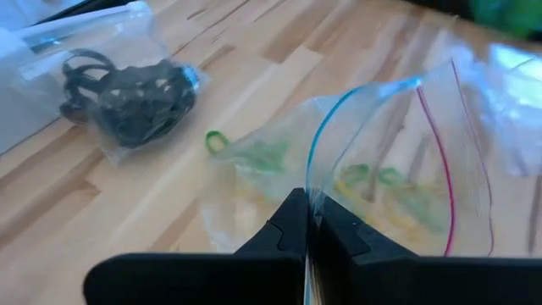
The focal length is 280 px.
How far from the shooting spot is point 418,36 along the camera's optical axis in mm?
414

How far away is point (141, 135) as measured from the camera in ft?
0.81

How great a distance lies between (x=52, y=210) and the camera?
238mm

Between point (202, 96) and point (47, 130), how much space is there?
0.16 m

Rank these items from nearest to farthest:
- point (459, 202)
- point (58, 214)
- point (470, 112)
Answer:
point (58, 214)
point (459, 202)
point (470, 112)

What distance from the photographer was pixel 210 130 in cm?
29.6

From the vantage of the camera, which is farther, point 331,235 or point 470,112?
point 470,112

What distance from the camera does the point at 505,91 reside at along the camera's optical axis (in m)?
0.35

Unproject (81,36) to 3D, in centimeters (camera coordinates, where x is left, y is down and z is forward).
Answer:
(19.4, -12.0, 27.3)

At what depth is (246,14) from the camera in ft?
1.39

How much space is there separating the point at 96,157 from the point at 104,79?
0.08m

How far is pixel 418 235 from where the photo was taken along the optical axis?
0.24 meters

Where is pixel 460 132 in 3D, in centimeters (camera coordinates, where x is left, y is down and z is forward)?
(-21.4, -2.6, 31.2)

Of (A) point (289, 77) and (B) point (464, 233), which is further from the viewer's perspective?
(A) point (289, 77)

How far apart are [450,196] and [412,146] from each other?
0.06 meters

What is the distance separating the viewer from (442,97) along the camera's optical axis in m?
0.34

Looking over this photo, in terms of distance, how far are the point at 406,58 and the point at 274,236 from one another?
40.1 cm
